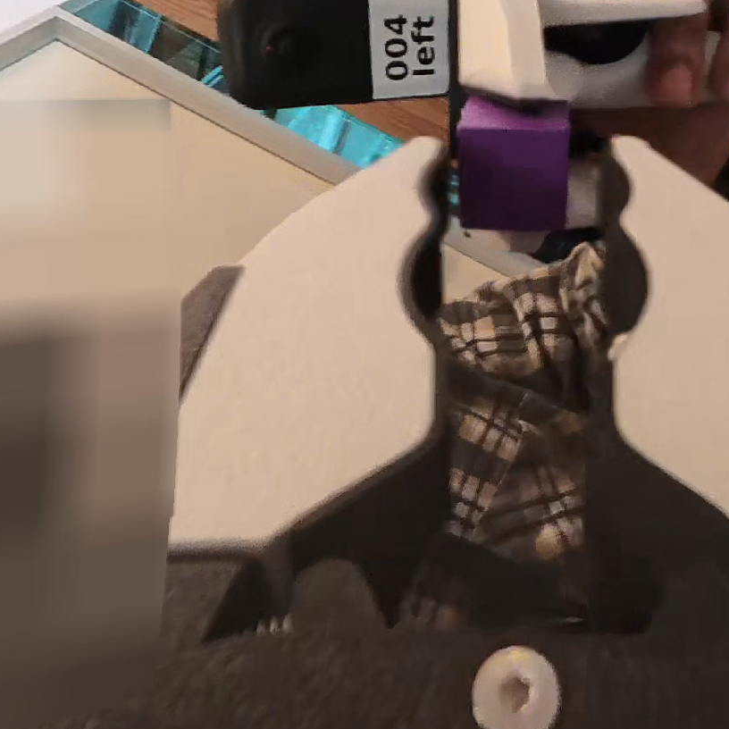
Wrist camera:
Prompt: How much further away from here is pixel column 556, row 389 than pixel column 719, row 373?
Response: 348 mm.

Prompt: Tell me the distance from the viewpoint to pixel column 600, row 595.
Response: 363 mm.

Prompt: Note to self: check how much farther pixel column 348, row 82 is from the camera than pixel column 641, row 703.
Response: 201 mm.

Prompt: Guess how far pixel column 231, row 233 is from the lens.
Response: 2339 mm.

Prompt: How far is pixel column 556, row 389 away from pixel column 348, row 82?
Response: 237 mm.

